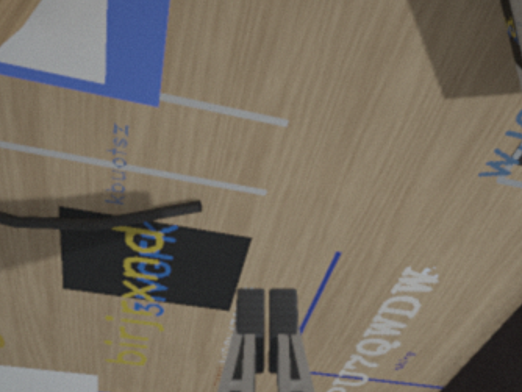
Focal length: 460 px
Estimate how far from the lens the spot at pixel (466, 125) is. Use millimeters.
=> 150 millimeters
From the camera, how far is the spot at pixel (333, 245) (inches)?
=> 7.2 inches
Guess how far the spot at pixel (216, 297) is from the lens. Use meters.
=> 0.203 meters
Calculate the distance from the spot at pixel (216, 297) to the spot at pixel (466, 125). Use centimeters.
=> 12.2 centimeters
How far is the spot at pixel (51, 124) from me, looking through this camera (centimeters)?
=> 14.9 centimeters
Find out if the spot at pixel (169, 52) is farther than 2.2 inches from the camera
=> Yes
